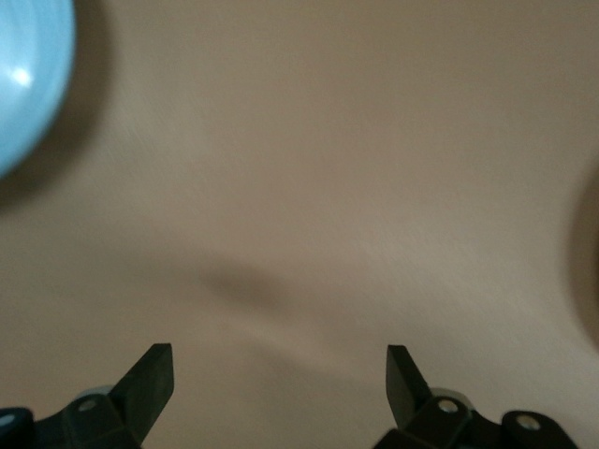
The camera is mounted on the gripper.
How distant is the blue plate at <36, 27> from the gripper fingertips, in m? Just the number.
0.219
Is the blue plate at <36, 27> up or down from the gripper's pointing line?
up
